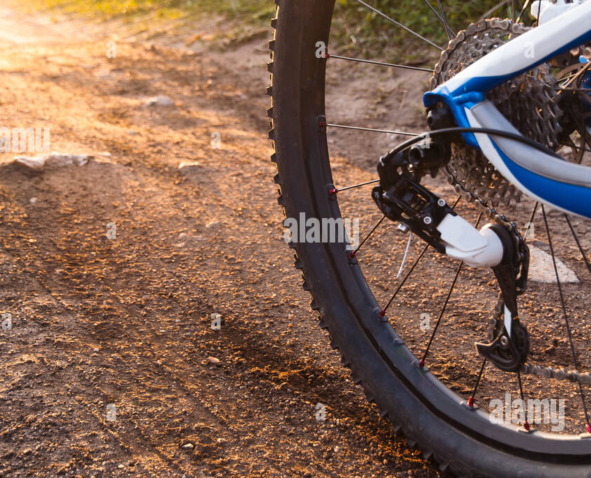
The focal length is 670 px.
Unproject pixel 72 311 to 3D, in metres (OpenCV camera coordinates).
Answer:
(-0.77, 0.25, 2.37)

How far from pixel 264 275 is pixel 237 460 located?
1004 millimetres

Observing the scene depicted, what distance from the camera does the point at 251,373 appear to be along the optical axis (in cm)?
212

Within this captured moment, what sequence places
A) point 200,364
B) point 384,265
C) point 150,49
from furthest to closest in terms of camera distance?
point 150,49 → point 384,265 → point 200,364

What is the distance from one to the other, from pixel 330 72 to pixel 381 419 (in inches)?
136

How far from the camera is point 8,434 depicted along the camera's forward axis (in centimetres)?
180

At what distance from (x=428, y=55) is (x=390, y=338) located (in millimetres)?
3262

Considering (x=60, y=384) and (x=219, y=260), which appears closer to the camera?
(x=60, y=384)

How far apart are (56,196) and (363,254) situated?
1.49m

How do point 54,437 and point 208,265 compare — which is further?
point 208,265

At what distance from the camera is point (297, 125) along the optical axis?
6.06ft

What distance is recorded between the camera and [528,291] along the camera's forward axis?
2.51m

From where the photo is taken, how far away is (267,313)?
95.5 inches

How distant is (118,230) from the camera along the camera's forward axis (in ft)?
9.77

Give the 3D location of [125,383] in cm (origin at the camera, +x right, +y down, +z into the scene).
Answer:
(-51, 44, 204)

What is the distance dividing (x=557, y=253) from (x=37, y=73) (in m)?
4.18

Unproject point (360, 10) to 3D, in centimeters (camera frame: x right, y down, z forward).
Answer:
(51, -178, 530)

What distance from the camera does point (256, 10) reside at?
620cm

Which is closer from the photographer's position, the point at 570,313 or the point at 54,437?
the point at 54,437

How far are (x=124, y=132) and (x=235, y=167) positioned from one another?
0.87m

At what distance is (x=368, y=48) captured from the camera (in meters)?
4.95

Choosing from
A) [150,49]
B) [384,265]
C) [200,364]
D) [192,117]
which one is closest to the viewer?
[200,364]

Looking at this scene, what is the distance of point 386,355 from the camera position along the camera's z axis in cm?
177
